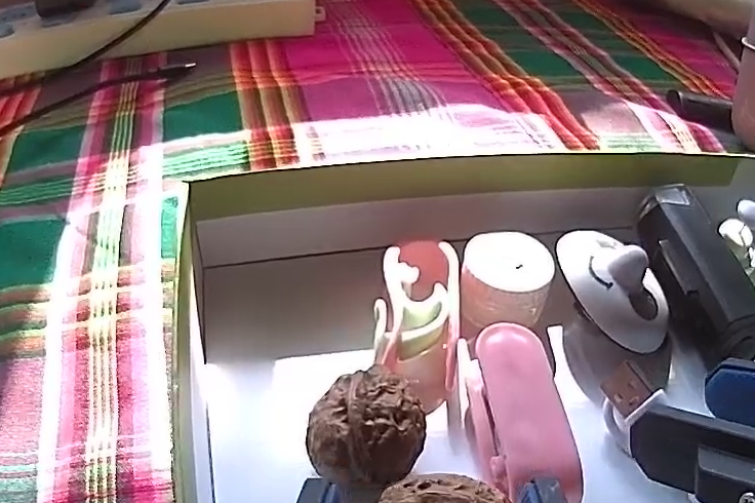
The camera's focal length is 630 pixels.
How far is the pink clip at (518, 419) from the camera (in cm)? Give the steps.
Physical size ≈ 2.3 cm
Opposite edges: (471, 431), (563, 408)
Size in the image = √((563 − 471)² + (431 − 408)²) = 95 px
Distance = focal length × physical size ÷ size in the image = 630 × 2.3 ÷ 95 = 15.3 cm
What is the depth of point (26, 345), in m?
0.169
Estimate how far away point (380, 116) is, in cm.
27.3
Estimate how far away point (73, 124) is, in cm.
25.8
